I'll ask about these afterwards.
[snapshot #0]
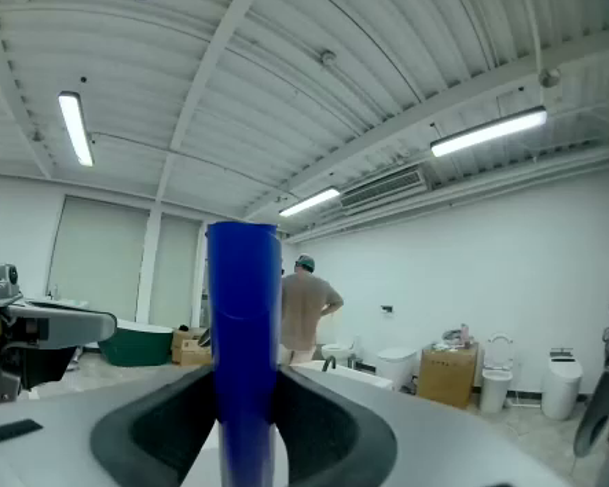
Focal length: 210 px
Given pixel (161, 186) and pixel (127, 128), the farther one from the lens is pixel (161, 186).
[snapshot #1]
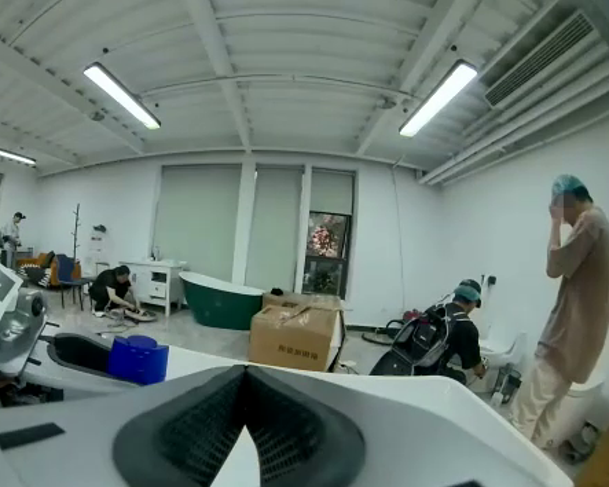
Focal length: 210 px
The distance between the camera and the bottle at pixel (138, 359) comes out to twelve centimetres.
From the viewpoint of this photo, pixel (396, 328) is three hundred ten centimetres away.
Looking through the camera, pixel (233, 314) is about two hundred forty-seven centimetres away.
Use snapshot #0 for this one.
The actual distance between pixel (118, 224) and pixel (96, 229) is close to thirty-nine centimetres.
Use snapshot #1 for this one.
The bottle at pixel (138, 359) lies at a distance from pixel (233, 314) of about two hundred sixty centimetres.
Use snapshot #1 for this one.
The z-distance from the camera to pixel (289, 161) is three hundred thirty-five centimetres.
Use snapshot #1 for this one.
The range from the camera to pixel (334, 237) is three hundred fifty-five centimetres.
